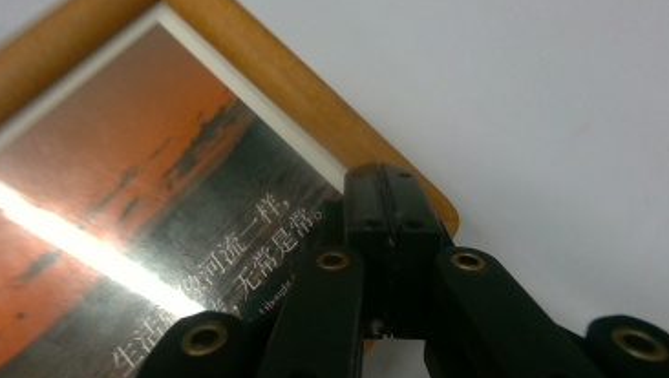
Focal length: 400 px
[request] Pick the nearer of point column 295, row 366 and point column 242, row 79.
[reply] Point column 295, row 366.
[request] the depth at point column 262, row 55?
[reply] 0.132 m.
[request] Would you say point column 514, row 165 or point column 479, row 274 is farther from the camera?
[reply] Point column 514, row 165.
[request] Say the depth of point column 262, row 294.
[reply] 0.108 m.
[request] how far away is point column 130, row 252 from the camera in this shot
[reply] 0.112 m.
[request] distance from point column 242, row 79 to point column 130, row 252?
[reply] 0.068 m.
